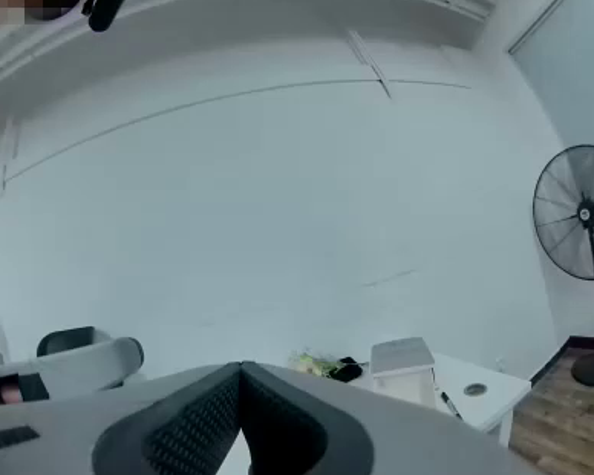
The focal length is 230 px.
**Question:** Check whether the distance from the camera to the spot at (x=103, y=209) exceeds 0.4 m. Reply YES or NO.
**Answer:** YES.

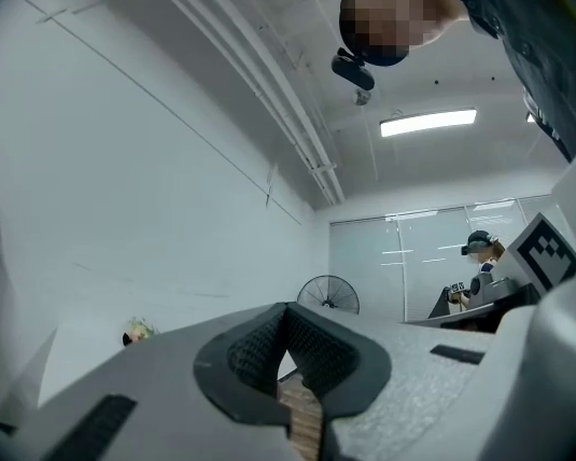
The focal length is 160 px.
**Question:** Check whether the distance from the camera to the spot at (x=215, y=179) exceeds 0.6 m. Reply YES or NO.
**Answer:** YES.

